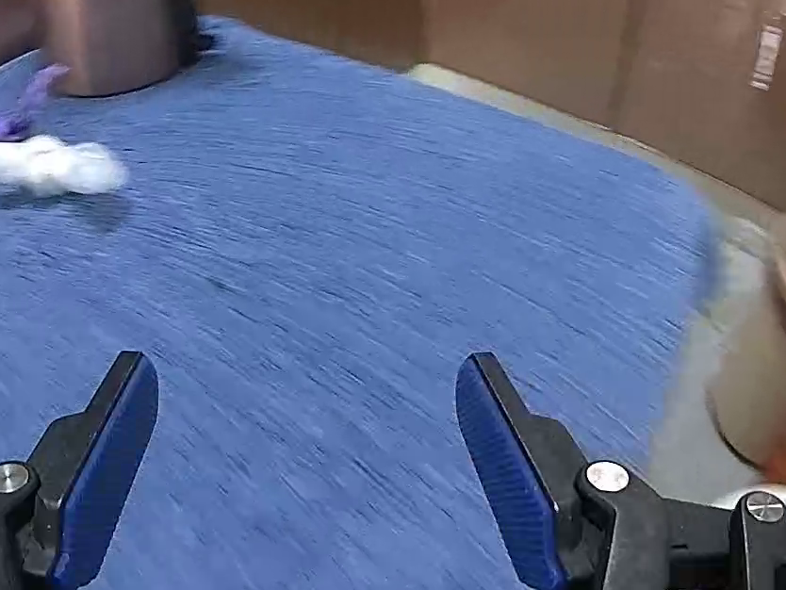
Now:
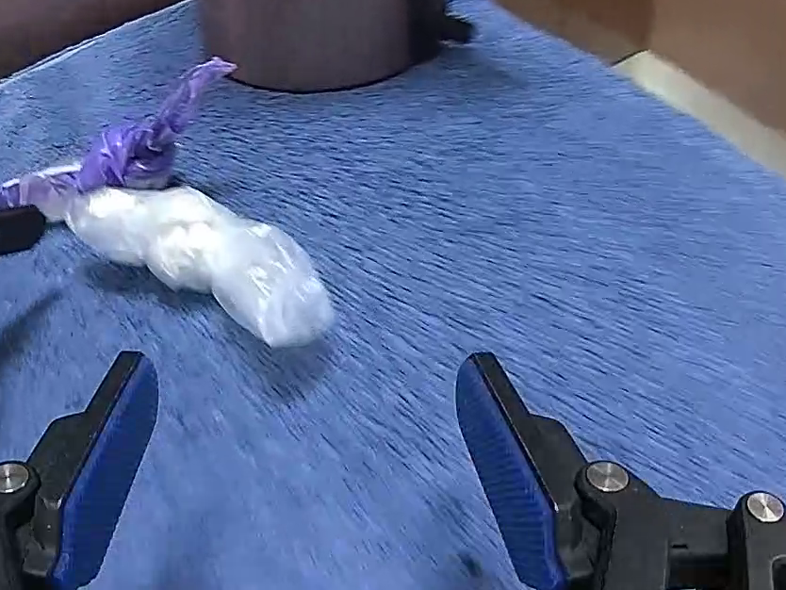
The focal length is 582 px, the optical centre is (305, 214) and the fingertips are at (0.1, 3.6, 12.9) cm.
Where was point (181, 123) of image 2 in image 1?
[40, 107]
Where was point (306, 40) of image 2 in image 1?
[109, 62]
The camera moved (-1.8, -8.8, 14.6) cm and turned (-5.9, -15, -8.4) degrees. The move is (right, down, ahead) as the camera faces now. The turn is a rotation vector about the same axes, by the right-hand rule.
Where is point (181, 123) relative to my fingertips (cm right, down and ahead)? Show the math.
In image 1: (40, 107)
Lens distortion: too large to triangulate
Depth ≈ 22.8 cm
Right of the camera = (x − centre x) × depth ÷ focal length = (181 − 305) × 22.8 ÷ 582 = -4.9 cm
Down from the camera = (y − centre y) × depth ÷ focal length = (123 − 214) × 22.8 ÷ 582 = -3.6 cm
From the fingertips = (right, down, depth) − fingertips = (-4.9, -3.6, 22.8) − (0.1, 3.6, 12.9) = (-5.0, -7.2, 9.9) cm
Between the fingers? no
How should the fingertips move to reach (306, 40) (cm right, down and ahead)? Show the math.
In image 1: (109, 62)
Lens distortion: too large to triangulate
Depth ≈ 29.0 cm
Right of the camera ≈ 0.1 cm
Down from the camera ≈ -8.9 cm
From the fingertips = (right, down, depth) − fingertips = (0.1, -8.9, 29.0) − (0.1, 3.6, 12.9) = (0.0, -12.5, 16.1) cm
Between the fingers? no
